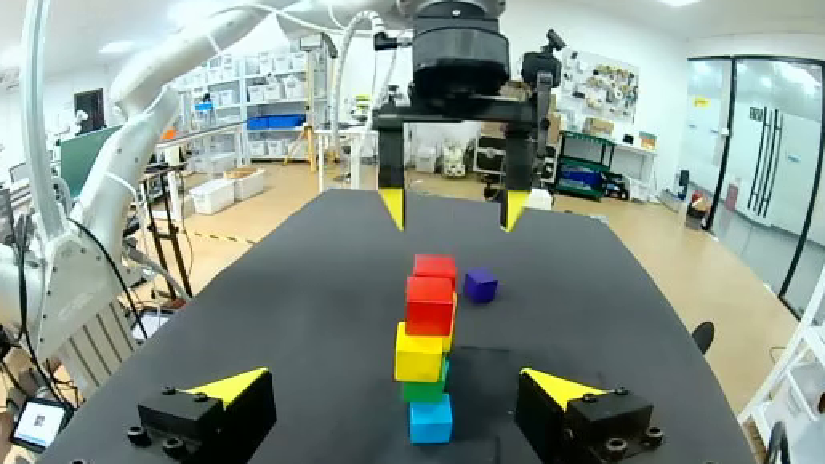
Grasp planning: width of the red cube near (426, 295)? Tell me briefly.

Looks like 29 mm.

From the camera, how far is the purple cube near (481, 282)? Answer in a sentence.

It's about 401 mm away.

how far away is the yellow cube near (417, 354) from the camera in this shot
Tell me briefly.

Depth: 211 mm.

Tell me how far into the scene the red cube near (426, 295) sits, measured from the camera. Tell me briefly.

Roughly 216 mm.

